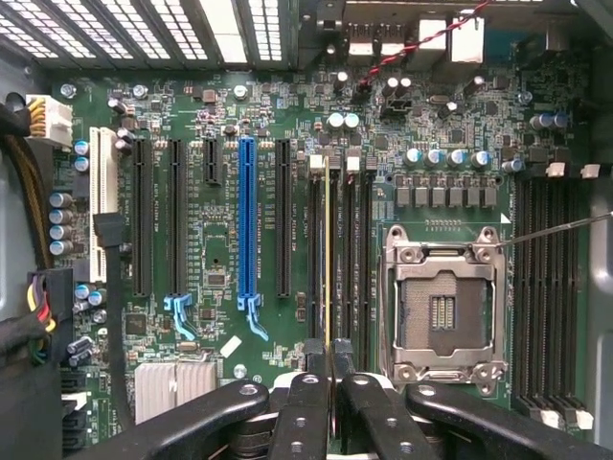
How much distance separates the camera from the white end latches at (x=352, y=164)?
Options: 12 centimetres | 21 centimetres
21 centimetres
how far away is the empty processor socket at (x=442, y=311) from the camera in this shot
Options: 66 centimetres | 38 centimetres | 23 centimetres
23 centimetres
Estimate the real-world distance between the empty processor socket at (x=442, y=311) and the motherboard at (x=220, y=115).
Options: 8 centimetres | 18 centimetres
18 centimetres
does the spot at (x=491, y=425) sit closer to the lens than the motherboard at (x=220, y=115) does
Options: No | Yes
Yes
